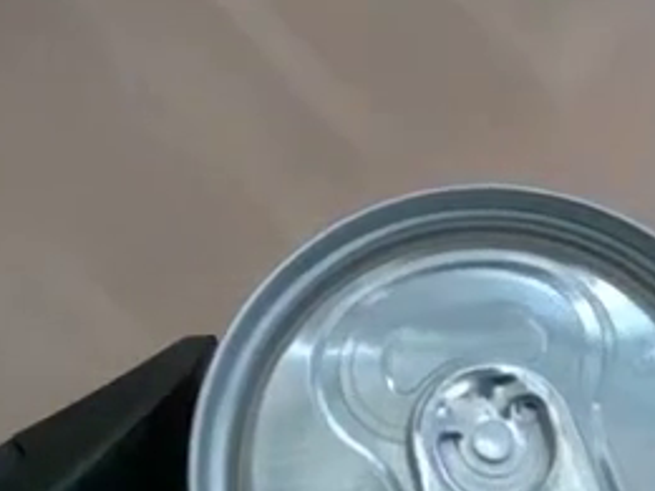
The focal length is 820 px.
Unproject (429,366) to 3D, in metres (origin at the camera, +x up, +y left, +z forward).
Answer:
(-0.012, -0.010, 0.082)

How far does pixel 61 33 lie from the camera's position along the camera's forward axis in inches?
10.76

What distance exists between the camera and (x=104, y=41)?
10.66 inches

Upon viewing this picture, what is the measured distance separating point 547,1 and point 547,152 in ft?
0.185

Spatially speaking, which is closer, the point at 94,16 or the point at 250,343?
the point at 250,343

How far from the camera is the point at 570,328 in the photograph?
0.272 ft

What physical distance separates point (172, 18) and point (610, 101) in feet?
0.471

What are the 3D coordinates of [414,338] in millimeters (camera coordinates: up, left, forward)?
(-10, -9, 83)

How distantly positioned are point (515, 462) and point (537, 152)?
0.180m

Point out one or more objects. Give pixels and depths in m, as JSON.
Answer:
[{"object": "red soda can", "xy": [489, 477], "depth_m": 0.075}]

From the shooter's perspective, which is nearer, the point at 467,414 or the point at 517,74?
the point at 467,414

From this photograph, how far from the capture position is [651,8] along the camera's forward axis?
0.848ft

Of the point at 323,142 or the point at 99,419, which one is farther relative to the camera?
the point at 323,142

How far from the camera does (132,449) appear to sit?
0.253ft

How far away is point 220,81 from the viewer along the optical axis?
0.262 meters

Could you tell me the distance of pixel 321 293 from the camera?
8.6cm

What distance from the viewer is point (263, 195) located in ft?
0.806

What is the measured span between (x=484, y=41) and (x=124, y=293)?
0.444 feet
